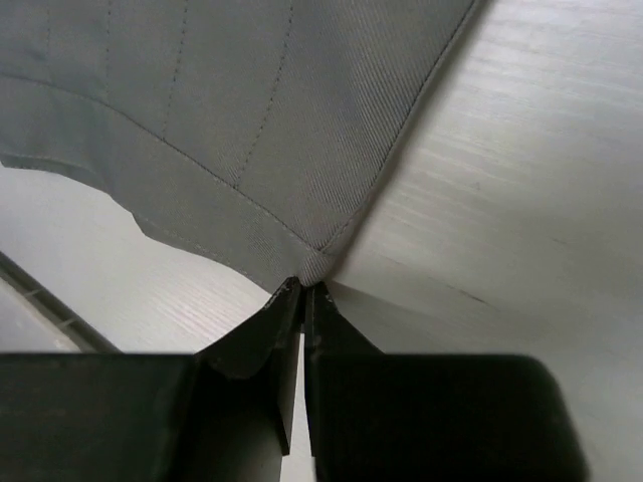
Depth check: which is nearer the camera, the clothing seen at (241, 119) or the point at (262, 354)?
Answer:
the point at (262, 354)
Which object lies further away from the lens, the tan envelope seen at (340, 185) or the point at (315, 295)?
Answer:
I'd need a view that shows the tan envelope, and this one doesn't.
